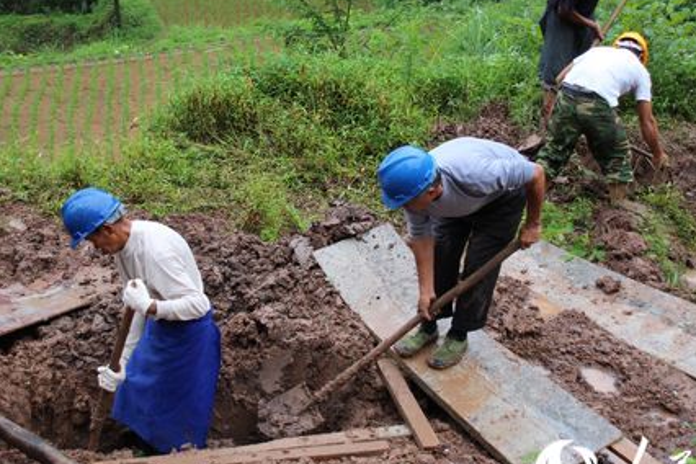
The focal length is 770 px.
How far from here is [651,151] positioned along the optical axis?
587 centimetres

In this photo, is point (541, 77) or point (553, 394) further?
point (541, 77)

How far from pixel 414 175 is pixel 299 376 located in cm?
168

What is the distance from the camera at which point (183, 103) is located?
23.0 ft

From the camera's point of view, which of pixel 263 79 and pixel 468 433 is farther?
pixel 263 79

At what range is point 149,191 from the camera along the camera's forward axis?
6141 mm

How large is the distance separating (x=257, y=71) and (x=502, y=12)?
4.15m

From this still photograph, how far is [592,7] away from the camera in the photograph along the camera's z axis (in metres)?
6.20

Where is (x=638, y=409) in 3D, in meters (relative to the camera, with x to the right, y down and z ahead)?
(1.48, 0.90, 3.97)

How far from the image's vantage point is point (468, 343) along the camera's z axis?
4.33 meters

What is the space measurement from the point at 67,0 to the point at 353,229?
52.4 ft

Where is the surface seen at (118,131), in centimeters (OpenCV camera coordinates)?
(-303, -133, 1018)

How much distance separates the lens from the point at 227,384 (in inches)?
178

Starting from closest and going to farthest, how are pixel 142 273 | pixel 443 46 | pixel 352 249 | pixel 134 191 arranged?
1. pixel 142 273
2. pixel 352 249
3. pixel 134 191
4. pixel 443 46

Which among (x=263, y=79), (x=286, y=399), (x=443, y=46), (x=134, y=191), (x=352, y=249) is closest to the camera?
(x=286, y=399)

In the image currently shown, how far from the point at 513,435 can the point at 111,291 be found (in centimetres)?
262

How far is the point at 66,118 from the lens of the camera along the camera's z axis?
10856 mm

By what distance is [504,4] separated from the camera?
10732 millimetres

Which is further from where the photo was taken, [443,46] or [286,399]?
[443,46]

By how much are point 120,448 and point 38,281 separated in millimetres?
1311

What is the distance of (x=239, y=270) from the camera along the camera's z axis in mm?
5034

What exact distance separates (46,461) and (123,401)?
0.56 meters

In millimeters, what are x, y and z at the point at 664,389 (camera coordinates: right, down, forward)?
(1642, 817, 4030)
